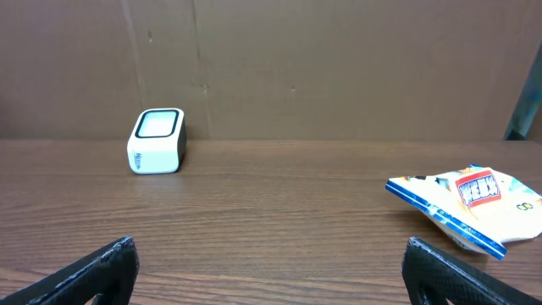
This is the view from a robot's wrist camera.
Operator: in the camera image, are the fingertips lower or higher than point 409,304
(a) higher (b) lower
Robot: a
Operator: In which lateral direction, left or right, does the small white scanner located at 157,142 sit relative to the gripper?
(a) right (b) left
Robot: b
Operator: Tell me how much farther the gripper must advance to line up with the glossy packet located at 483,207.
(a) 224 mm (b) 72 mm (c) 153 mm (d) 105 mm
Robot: a
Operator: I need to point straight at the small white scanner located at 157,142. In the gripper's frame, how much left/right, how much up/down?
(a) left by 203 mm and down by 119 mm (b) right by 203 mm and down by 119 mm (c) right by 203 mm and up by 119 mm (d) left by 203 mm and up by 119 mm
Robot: a
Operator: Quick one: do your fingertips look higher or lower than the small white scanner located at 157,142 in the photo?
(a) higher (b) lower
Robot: b
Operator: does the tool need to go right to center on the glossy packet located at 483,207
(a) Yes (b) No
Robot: a
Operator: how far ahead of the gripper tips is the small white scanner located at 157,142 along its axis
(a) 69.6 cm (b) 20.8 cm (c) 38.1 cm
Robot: c
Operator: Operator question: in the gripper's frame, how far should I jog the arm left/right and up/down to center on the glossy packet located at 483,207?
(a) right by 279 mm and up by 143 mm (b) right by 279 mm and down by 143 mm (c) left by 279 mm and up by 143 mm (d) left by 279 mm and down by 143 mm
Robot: b
